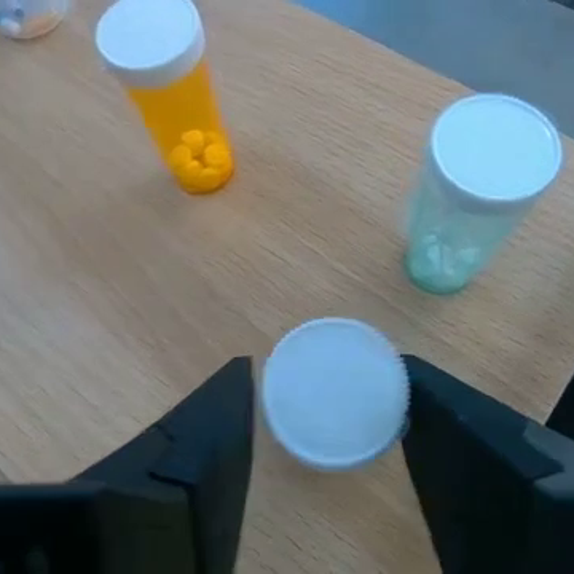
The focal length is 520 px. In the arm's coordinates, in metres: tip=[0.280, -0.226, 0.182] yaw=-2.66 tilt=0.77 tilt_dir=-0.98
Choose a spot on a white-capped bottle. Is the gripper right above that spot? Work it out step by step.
White-capped bottle: at (334, 391)
Spot straight below the gripper: (330, 376)
Offset right in the image ≈ 0.001 m
Offset up in the image ≈ -0.007 m
Image right, in the arm's axes = (cos(yaw), sin(yaw)) = (cos(-2.66), sin(-2.66)) = (-0.886, -0.463)
Image up, in the arm's axes = (-sin(yaw), cos(yaw)) = (0.463, -0.886)
Move = offset right * image right + offset up * image up = 0.001 * (-0.886, -0.463) + (-0.007) * (0.463, -0.886) = (-0.004, 0.006) m
Target = tip + move = (0.280, -0.226) + (-0.004, 0.006) = (0.276, -0.220) m
Distance to move = sqrt((-0.004)^2 + 0.006^2) = 0.007 m
Lined up (within 0.02 m)? 0.007 < 0.02, so yes
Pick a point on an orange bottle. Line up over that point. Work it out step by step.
Orange bottle: at (165, 96)
Spot straight below the gripper: (330, 376)
Offset right in the image ≈ -0.039 m
Offset up in the image ≈ 0.072 m
Image right, in the arm's axes = (cos(yaw), sin(yaw)) = (cos(-2.66), sin(-2.66)) = (-0.886, -0.463)
Image up, in the arm's axes = (-sin(yaw), cos(yaw)) = (0.463, -0.886)
Move = offset right * image right + offset up * image up = -0.039 * (-0.886, -0.463) + 0.072 * (0.463, -0.886) = (0.068, -0.046) m
Target = tip + move = (0.280, -0.226) + (0.068, -0.046) = (0.348, -0.272) m
Distance to move = sqrt(0.068^2 + (-0.046)^2) = 0.082 m
Lined up already (within 0.02 m)? 0.082 >= 0.02, so no
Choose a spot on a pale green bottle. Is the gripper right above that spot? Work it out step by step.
Pale green bottle: at (475, 200)
Spot straight below the gripper: (330, 376)
Offset right in the image ≈ 0.031 m
Offset up in the image ≈ 0.031 m
Image right, in the arm's axes = (cos(yaw), sin(yaw)) = (cos(-2.66), sin(-2.66)) = (-0.886, -0.463)
Image up, in the arm's axes = (-sin(yaw), cos(yaw)) = (0.463, -0.886)
Move = offset right * image right + offset up * image up = 0.031 * (-0.886, -0.463) + 0.031 * (0.463, -0.886) = (-0.013, -0.042) m
Target = tip + move = (0.280, -0.226) + (-0.013, -0.042) = (0.267, -0.268) m
Distance to move = sqrt((-0.013)^2 + (-0.042)^2) = 0.044 m
Lined up (within 0.02 m)? 0.044 >= 0.02, so no
